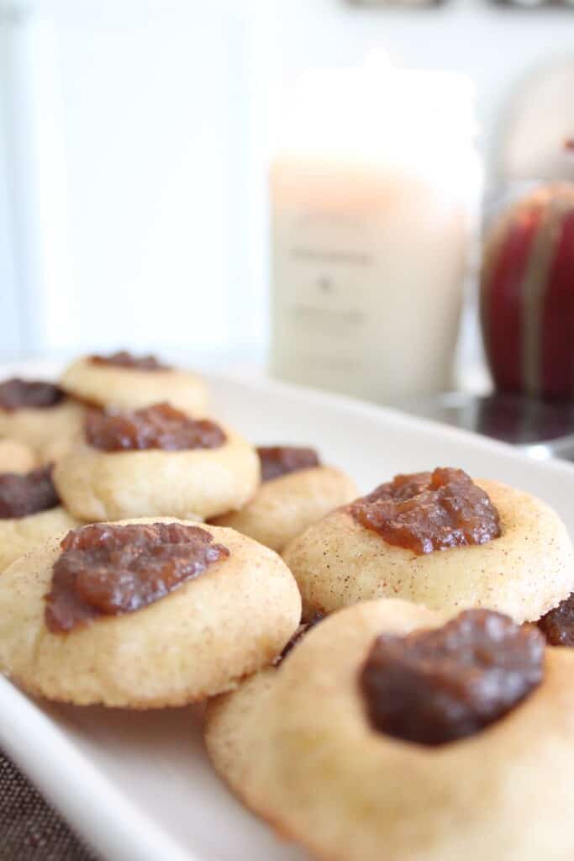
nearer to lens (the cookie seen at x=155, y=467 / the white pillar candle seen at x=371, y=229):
cookie
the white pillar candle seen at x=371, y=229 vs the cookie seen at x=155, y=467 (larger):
white pillar candle
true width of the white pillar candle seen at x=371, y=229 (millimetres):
69
